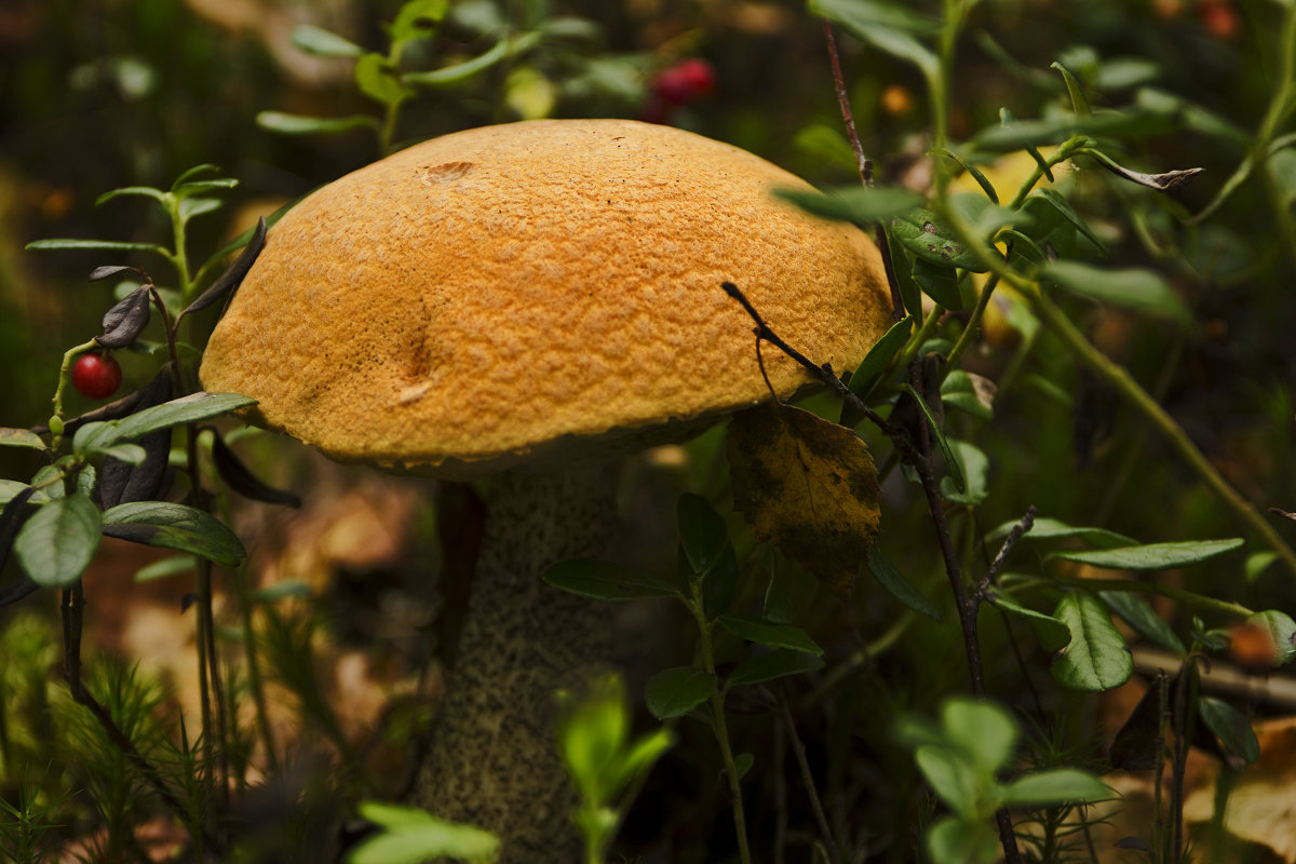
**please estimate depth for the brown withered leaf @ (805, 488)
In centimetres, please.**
16.9cm

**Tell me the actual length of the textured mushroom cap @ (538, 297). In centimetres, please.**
9.5cm

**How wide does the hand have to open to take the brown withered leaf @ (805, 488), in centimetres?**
2.1cm

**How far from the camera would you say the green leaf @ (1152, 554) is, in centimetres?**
17.4cm

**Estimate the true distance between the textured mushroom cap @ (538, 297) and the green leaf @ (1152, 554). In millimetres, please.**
100mm

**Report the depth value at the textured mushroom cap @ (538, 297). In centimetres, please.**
15.7cm

